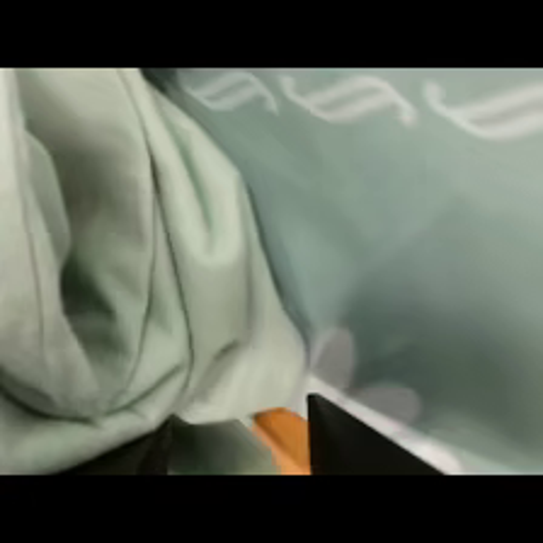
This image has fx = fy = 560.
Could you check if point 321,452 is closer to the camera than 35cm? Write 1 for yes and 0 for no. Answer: 1
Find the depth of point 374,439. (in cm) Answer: I'd say 15.2cm.
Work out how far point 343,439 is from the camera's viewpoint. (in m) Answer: It's about 0.157m away.
